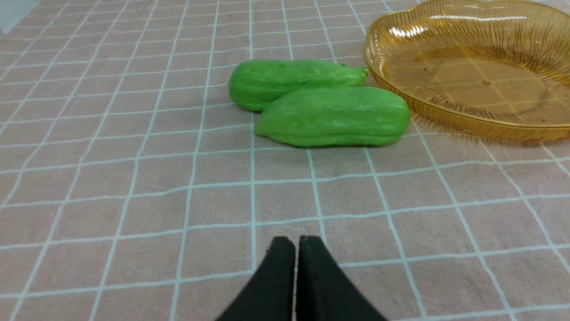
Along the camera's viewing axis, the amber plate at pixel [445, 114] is 13 inches out.
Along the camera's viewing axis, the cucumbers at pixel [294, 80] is 14 inches out.
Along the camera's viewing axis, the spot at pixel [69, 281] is 10 inches out.
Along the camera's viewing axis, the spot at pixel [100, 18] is 22 inches out.
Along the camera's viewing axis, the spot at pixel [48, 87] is 17 inches out.
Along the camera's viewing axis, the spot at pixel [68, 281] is 10 inches out.
